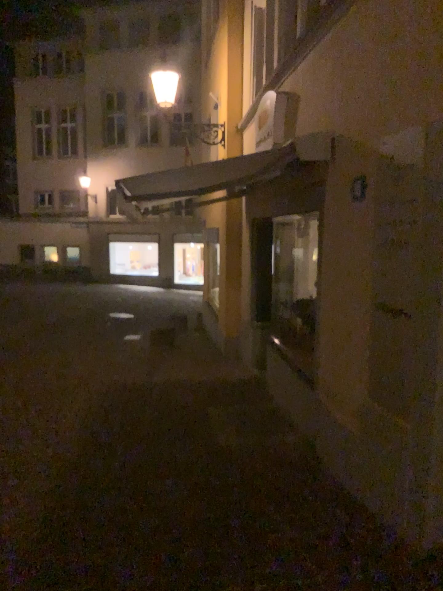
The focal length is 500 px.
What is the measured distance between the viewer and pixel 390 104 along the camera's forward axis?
2846 millimetres

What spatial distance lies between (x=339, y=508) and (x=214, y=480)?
909mm

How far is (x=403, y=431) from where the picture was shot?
277 cm

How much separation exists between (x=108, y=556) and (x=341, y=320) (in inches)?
85.0

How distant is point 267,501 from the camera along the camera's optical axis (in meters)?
3.24

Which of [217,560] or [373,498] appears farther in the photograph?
[373,498]

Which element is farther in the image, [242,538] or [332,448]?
[332,448]

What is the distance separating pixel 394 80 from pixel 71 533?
319 centimetres

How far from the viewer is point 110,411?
4.93 metres

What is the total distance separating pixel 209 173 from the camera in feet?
14.4

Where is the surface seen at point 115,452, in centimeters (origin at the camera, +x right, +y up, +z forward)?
(-87, -134, 408)

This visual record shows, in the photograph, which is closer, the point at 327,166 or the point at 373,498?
the point at 373,498

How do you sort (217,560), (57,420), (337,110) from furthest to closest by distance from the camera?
(57,420), (337,110), (217,560)

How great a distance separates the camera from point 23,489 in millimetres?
3420

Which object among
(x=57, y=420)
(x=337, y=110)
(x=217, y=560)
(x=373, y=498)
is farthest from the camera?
(x=57, y=420)

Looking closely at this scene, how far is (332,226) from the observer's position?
12.1ft

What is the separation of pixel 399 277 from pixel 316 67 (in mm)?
2165

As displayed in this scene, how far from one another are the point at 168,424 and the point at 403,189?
3054 mm

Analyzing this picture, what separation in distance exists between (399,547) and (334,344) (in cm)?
147

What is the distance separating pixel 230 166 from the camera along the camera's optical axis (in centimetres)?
429

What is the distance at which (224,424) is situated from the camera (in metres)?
4.63

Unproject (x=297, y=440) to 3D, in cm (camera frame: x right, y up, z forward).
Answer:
(67, -131, 428)

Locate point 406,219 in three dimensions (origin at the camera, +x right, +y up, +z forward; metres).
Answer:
(1.03, 0.39, 2.74)
